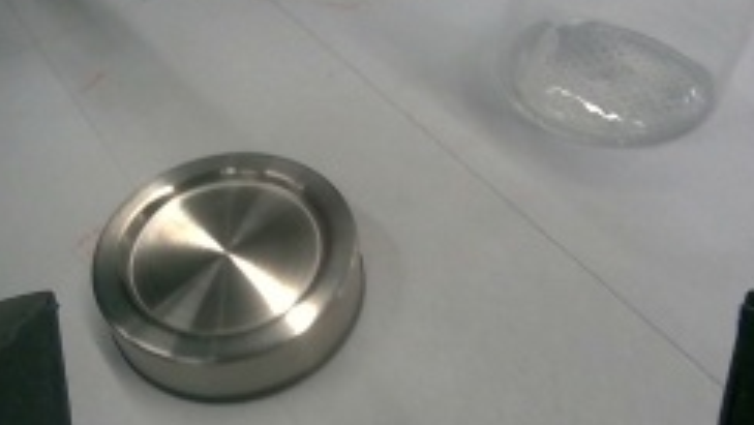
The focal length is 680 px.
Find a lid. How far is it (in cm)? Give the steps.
Position in the image: (228, 268)
Edge pixels: (113, 334), (352, 215)
Size in the image = √((352 − 113)² + (334 − 215)²) = 267 px
True size ≈ 6.9 cm
Depth = focal length × true size / size in the image = 680 × 6.9 / 267 = 17.6 cm
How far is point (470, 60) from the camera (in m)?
0.253
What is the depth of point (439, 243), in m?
0.201
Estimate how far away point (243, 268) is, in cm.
17.8
